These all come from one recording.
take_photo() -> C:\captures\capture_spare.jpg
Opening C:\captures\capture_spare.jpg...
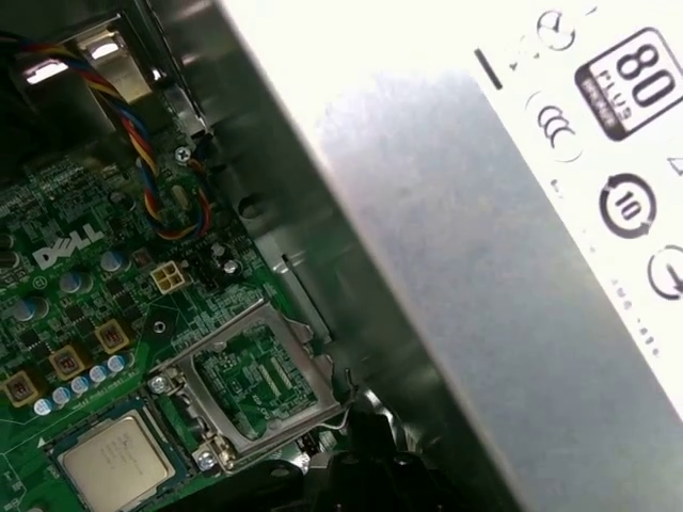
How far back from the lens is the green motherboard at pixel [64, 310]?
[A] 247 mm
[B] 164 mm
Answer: [B]
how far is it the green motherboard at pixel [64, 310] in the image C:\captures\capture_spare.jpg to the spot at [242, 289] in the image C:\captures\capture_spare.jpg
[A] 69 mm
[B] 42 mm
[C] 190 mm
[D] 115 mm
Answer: [A]
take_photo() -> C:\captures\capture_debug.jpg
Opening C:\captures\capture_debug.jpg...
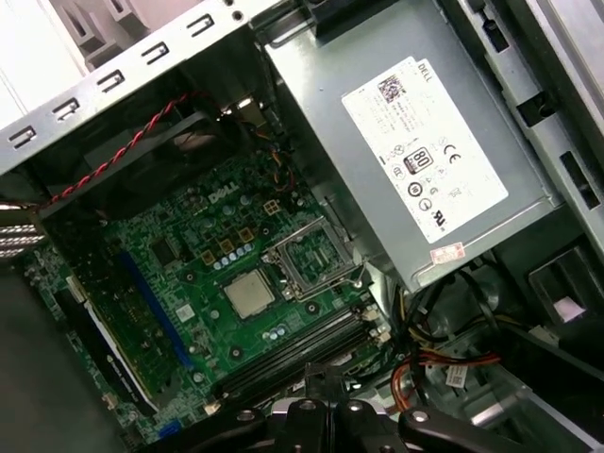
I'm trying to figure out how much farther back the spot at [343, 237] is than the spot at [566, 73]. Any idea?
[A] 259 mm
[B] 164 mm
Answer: [B]
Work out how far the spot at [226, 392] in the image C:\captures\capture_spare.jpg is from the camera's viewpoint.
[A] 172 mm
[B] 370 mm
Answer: [A]
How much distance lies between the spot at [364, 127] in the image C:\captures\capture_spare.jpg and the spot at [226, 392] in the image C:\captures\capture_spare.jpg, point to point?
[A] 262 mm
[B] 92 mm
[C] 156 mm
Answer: [C]
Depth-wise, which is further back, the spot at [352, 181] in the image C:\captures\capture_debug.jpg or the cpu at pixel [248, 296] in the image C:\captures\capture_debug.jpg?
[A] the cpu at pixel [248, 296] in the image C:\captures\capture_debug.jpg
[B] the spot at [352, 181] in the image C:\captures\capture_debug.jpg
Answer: [A]
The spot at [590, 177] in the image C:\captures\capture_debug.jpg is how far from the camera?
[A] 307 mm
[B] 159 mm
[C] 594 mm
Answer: [B]
